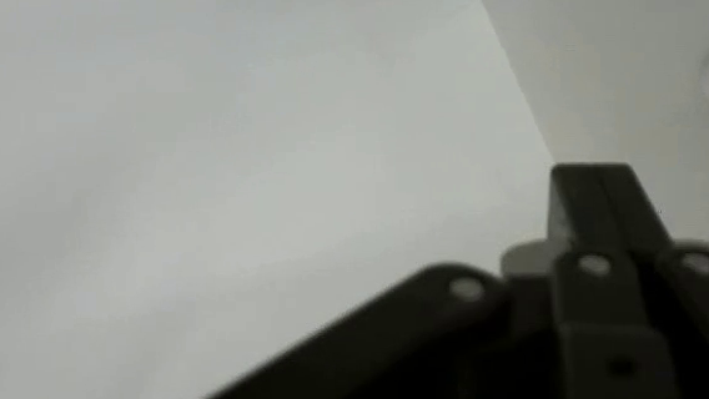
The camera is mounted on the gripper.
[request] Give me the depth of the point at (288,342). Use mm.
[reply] 406
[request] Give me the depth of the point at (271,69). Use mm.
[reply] 447
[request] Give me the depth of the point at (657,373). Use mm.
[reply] 96
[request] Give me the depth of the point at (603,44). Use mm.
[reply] 371
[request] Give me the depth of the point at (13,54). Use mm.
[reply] 430
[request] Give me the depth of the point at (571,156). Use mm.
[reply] 426
